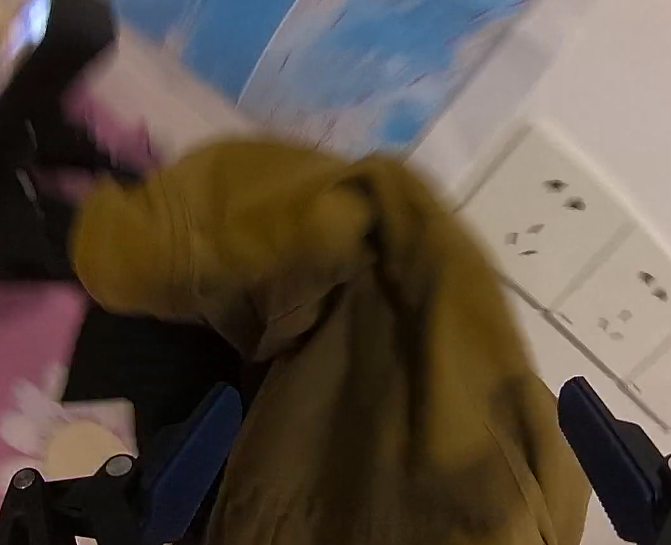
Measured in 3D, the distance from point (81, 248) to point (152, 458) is 0.120 metres.
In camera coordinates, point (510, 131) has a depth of 0.197 metres.
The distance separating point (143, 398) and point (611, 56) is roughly 0.339 metres.
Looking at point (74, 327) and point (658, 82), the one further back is point (74, 327).
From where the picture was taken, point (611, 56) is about 0.153 metres away.
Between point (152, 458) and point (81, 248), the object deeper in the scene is point (81, 248).
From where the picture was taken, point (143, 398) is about 0.208 metres away.
